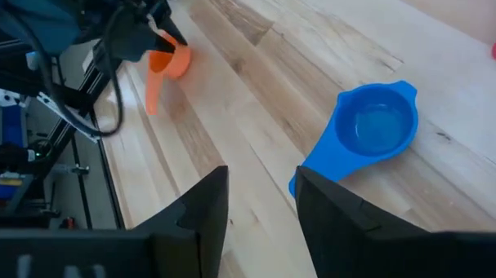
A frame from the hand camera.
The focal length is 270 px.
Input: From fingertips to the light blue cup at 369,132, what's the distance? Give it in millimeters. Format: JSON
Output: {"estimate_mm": 180}
